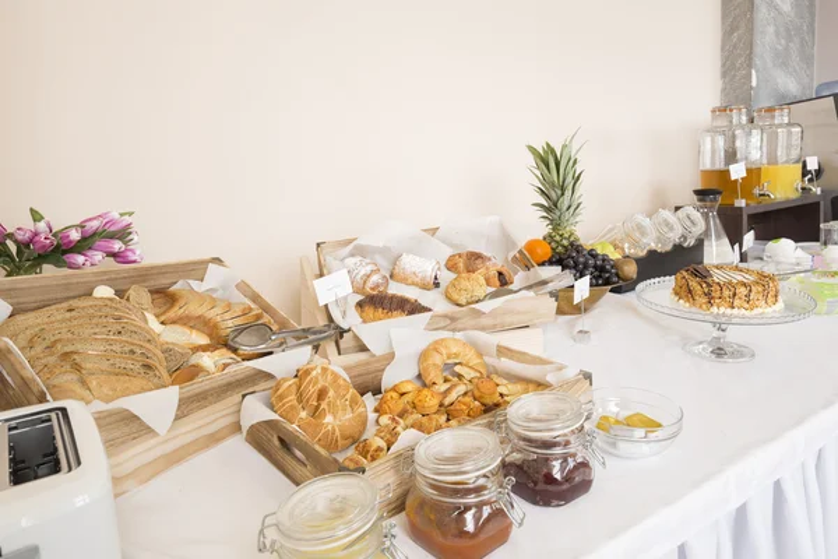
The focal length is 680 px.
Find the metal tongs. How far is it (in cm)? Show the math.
Location: (280, 337)
Opposite edges: (228, 341), (348, 330)
Size in the image = sqrt((348 - 228)**2 + (341 - 330)**2) = 121 px
Physical size ~ 17.2 cm
Distance from the camera = focal length * physical size / size in the image = 680 * 17.2 / 121 = 96.7 cm
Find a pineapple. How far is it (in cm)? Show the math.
Location: (557, 192)
Opposite edges: (555, 148), (563, 253)
Size in the image = sqrt((563 - 555)**2 + (253 - 148)**2) = 105 px
Physical size ~ 22.8 cm
Distance from the camera = focal length * physical size / size in the image = 680 * 22.8 / 105 = 147.7 cm
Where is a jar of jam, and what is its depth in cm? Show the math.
Location: (549, 449)
Opposite edges: (539, 393), (559, 505)
Size in the image = sqrt((559 - 539)**2 + (505 - 393)**2) = 114 px
Physical size ~ 11.8 cm
Distance from the camera = focal length * physical size / size in the image = 680 * 11.8 / 114 = 70.4 cm
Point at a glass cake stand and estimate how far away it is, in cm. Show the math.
Location: (722, 322)
Opposite edges: (637, 299), (809, 316)
Size in the image = sqrt((809 - 637)**2 + (316 - 299)**2) = 173 px
Physical size ~ 28.2 cm
Distance from the camera = focal length * physical size / size in the image = 680 * 28.2 / 173 = 110.8 cm
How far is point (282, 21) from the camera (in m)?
1.294
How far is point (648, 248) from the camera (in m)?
1.517
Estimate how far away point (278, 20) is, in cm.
128.9
